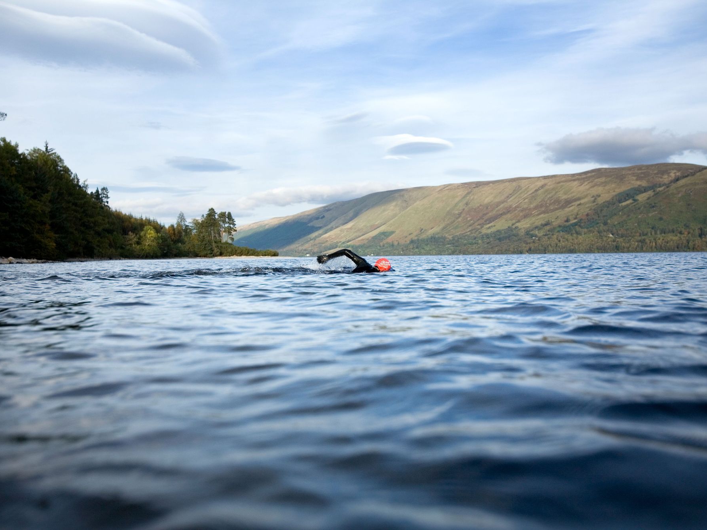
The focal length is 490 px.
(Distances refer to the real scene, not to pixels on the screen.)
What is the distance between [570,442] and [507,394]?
4.25 ft

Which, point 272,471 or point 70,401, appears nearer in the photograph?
point 272,471

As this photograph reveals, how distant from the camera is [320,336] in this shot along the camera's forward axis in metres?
8.23

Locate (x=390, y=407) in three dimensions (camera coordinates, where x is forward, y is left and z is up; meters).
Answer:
(4.32, -0.32, -1.26)

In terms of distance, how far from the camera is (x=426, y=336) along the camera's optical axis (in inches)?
322

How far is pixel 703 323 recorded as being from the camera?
909cm

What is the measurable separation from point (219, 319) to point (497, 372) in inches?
254

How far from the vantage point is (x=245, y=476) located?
2.95m

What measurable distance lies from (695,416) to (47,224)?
84209 millimetres

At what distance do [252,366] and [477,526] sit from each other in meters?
4.04

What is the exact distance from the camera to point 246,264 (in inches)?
2842

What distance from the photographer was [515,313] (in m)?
11.1

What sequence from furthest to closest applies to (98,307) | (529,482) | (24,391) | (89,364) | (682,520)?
(98,307), (89,364), (24,391), (529,482), (682,520)

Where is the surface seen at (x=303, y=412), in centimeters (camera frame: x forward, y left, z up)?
(422, 43, -127)

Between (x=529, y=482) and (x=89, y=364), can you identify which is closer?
(x=529, y=482)

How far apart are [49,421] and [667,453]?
4.57 meters

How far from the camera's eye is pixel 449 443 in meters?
3.43

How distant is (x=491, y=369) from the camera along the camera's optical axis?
227 inches

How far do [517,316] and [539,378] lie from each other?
5.54 meters

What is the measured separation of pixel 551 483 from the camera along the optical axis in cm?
282

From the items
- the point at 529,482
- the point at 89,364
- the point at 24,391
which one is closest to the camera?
the point at 529,482

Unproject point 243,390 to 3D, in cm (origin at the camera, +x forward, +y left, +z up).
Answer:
(493, 110, -126)

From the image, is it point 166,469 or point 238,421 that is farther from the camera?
point 238,421
